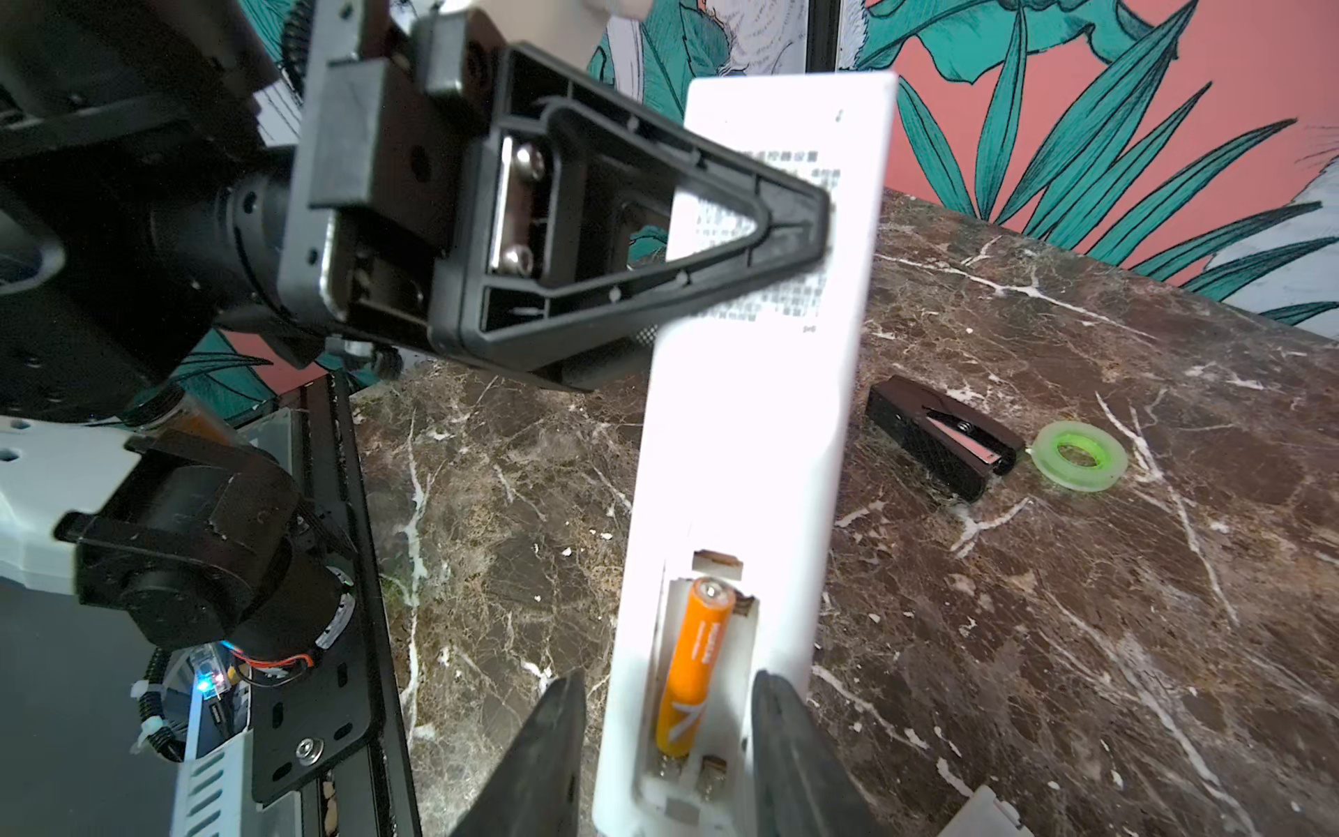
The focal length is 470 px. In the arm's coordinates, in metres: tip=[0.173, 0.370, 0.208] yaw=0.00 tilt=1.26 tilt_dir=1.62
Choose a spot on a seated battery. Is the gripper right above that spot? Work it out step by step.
Seated battery: pixel (692, 667)
Where the gripper would land: (674, 736)
Error right in the image ≈ 0.006 m
Error up in the image ≈ 0.009 m
Image right, in the arm's axes = (cos(yaw), sin(yaw)) = (cos(0.00), sin(0.00)) = (1.000, 0.000)
Image up, in the arm's axes = (-sin(yaw), cos(yaw)) = (0.000, 1.000)
Move = error right × image right + error up × image up = 0.006 × (1.000, 0.000) + 0.009 × (0.000, 1.000) = (0.006, 0.009) m
New position = tip + move = (0.173, 0.370) + (0.006, 0.009) = (0.179, 0.379) m
Distance to move = √(0.006² + 0.009²) = 0.011 m
Lined up (within 0.02 m)? 0.011 < 0.02, so yes
